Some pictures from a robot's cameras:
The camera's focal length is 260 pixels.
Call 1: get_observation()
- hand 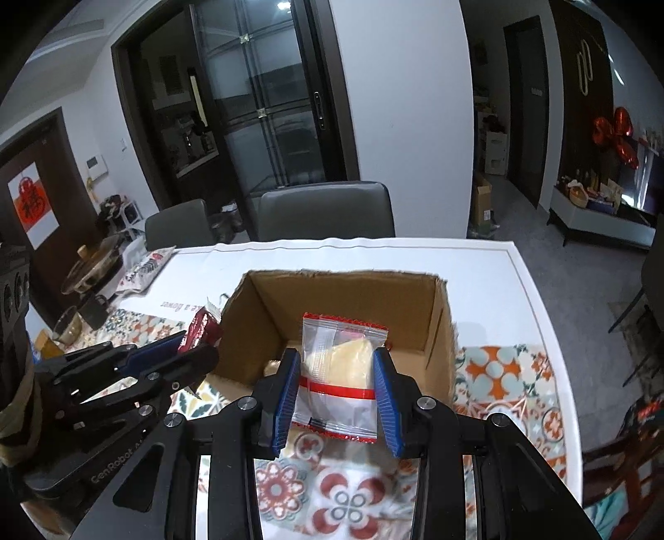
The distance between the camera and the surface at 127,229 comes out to 153 cm.
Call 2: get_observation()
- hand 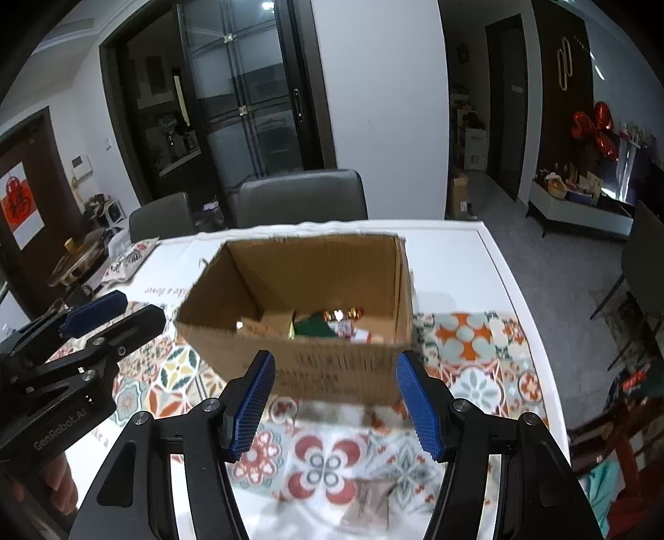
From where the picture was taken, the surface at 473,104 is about 245 cm away.
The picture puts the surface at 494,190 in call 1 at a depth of 233 cm.
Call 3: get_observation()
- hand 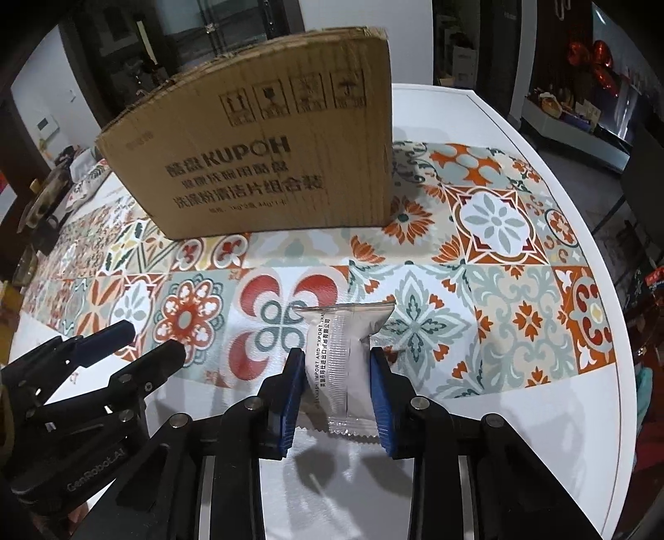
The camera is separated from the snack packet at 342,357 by 11 cm.
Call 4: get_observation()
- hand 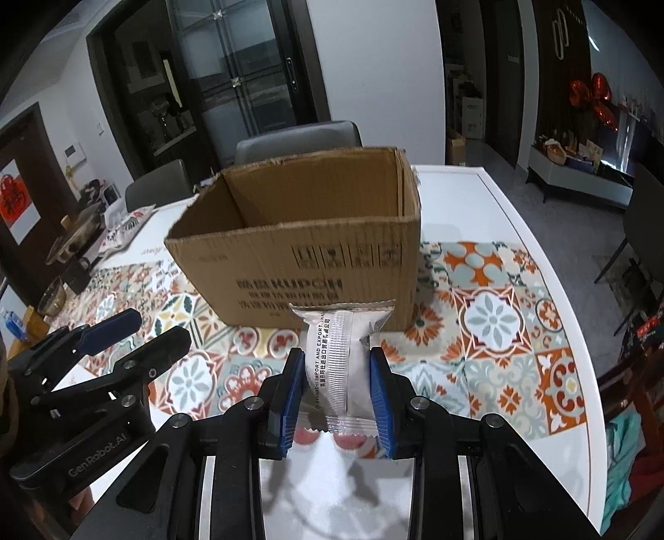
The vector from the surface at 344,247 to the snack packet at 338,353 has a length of 10 cm.
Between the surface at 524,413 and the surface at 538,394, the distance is 3 cm.
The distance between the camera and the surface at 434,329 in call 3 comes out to 16 cm.
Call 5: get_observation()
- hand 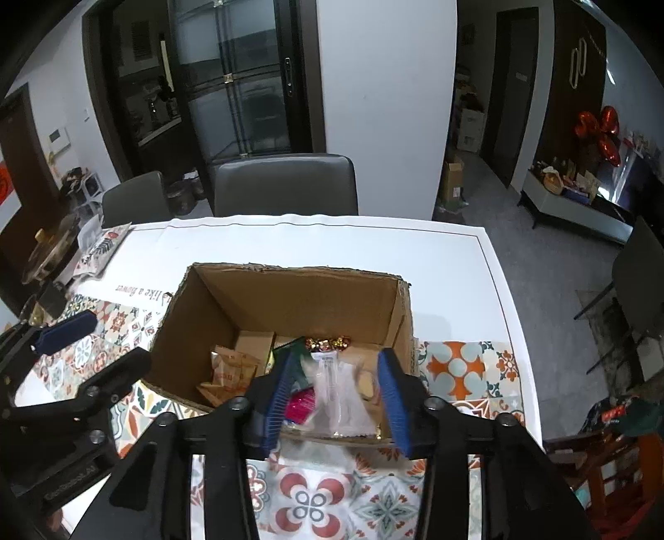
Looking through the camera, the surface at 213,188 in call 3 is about 17 cm away.
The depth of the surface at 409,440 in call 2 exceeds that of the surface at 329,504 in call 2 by 5 cm.
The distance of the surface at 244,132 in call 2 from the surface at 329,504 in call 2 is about 164 cm.
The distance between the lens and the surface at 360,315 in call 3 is 11 cm.
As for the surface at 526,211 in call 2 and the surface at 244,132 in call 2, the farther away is the surface at 526,211 in call 2.
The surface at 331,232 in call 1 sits 65 cm from the camera.
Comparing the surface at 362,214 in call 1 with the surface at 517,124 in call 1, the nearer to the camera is the surface at 362,214 in call 1.
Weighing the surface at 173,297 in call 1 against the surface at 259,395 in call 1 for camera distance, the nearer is the surface at 259,395 in call 1.
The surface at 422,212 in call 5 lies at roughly 136 cm from the camera.
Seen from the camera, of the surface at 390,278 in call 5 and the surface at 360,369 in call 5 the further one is the surface at 360,369 in call 5.
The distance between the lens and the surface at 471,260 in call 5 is 45 cm.
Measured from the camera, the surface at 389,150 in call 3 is 14 cm away.
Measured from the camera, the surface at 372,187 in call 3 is 17 cm away.
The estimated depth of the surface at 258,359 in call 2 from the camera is 11 cm.
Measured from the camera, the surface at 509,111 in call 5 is 177 cm away.
